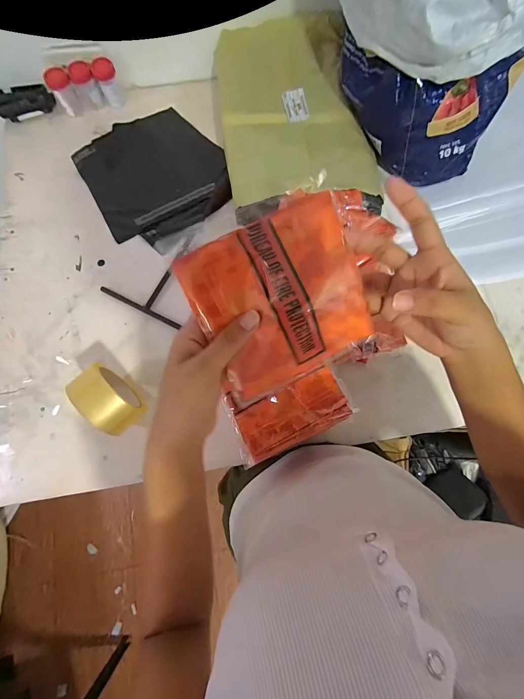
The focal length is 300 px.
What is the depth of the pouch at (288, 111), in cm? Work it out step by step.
Opposite edges: (271, 19), (302, 188)
Real span ≈ 31.0 cm
Apparent span = sqrt((302 - 271)^2 + (188 - 19)^2) = 172 px
Distance from the camera = focal length * real span / apparent span = 300 * 31.0 / 172 = 54.1 cm
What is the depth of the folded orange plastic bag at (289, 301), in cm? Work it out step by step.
Opposite edges: (202, 332), (356, 263)
Real span ≈ 12.7 cm
Apparent span = sqrt((356 - 202)^2 + (332 - 263)^2) = 169 px
Distance from the camera = focal length * real span / apparent span = 300 * 12.7 / 169 = 22.5 cm
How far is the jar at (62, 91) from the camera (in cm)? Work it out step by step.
Opposite edges: (52, 67), (73, 116)
Real span ≈ 10.6 cm
Apparent span = sqrt((73 - 52)^2 + (116 - 67)^2) = 53 px
Distance from the camera = focal length * real span / apparent span = 300 * 10.6 / 53 = 60.0 cm
